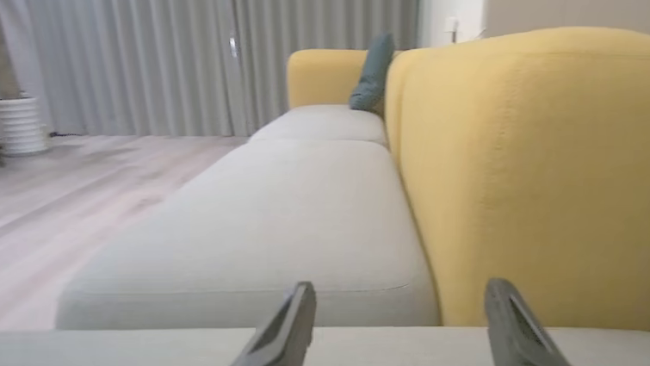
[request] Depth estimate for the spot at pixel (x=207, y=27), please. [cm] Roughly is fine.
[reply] around 372 cm
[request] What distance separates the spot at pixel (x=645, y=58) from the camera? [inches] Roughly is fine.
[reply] around 18 in
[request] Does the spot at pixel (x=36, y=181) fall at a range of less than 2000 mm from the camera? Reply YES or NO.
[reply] NO
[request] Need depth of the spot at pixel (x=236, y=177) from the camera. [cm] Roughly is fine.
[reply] around 108 cm
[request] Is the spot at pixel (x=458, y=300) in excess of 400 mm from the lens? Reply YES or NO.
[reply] YES
